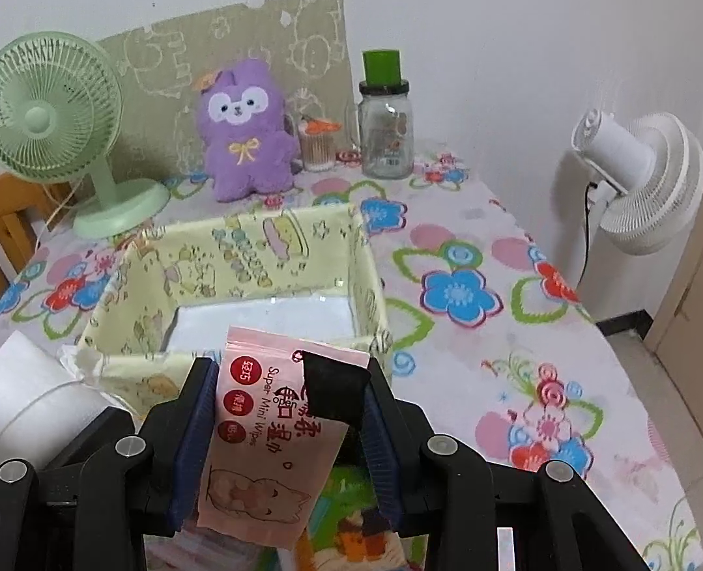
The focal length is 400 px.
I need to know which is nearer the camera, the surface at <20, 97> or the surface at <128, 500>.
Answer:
surface at <128, 500>
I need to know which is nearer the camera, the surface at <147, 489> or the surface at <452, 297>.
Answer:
surface at <147, 489>
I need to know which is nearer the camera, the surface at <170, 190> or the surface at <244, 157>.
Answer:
surface at <244, 157>
